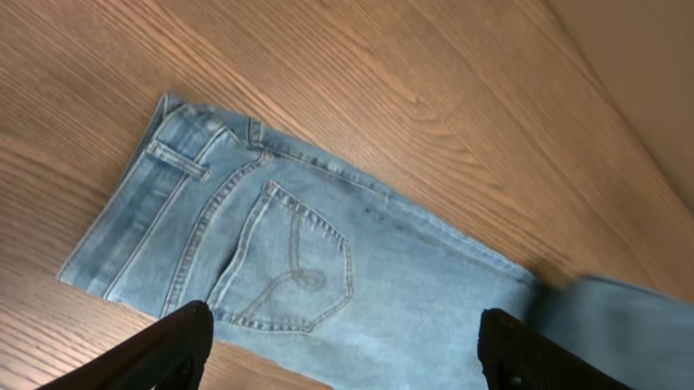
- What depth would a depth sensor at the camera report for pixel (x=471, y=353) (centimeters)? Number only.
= 49.1
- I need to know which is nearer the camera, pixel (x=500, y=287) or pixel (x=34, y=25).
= pixel (x=34, y=25)
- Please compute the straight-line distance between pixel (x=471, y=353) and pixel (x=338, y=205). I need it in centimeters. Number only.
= 29.5
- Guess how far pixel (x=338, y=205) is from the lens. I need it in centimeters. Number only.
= 39.5
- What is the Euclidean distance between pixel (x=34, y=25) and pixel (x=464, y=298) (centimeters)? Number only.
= 53.8
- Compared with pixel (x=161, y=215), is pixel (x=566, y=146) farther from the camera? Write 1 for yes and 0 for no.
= 1
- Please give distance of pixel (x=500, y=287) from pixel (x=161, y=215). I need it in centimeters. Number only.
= 44.4
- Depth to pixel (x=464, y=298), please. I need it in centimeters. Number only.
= 47.9
